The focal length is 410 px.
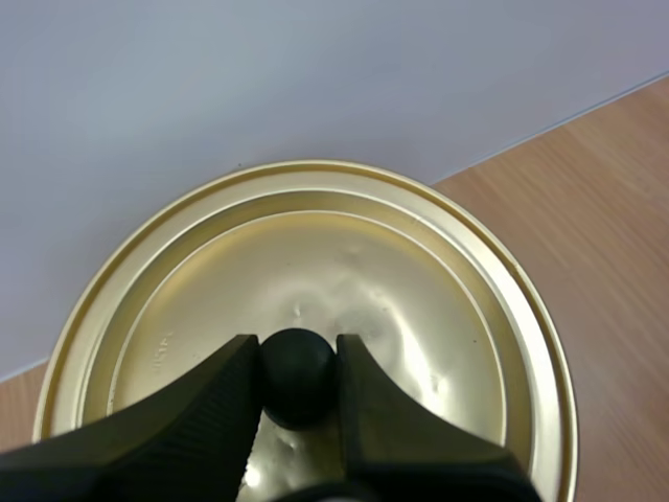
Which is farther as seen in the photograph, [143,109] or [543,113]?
[543,113]

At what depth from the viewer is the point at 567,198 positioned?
275 mm

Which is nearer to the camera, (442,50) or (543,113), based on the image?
(442,50)

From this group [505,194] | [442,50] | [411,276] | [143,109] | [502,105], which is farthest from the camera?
[505,194]

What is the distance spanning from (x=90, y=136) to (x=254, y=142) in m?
0.06

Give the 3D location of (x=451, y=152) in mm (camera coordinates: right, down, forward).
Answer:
(70, -63, 263)

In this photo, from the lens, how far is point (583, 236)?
0.26m

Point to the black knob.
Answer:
(297,379)

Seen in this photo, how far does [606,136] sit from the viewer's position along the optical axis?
0.975 ft

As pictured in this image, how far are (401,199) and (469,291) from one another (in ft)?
0.14

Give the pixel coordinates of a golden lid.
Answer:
(418, 313)

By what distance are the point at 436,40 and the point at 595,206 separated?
17.4 cm

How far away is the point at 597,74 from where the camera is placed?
10.65 inches

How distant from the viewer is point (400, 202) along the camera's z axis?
15.9 centimetres

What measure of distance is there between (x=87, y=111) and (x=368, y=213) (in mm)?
102

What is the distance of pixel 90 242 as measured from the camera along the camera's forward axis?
0.18 metres

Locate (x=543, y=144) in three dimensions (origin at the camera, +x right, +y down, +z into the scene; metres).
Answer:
(0.147, -0.077, 0.296)

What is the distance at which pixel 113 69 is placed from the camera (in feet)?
0.39

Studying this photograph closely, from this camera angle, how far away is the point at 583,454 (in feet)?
0.68
